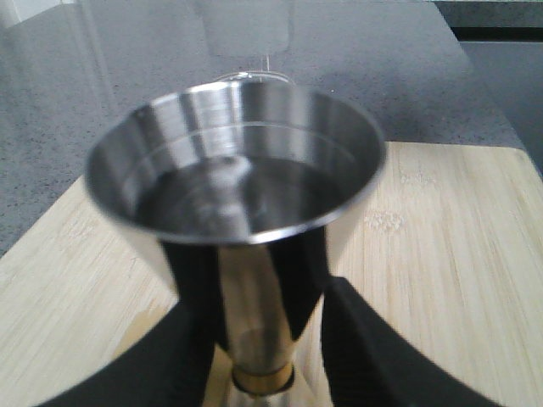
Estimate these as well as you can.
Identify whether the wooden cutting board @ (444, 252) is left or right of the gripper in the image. right
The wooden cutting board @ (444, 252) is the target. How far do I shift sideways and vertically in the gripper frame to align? 8.4cm to the right; 2.8cm down
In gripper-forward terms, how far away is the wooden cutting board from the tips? about 7.9cm
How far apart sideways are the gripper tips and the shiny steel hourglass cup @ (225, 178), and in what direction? 1.0cm to the left
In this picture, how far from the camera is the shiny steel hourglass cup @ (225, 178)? about 9.1cm
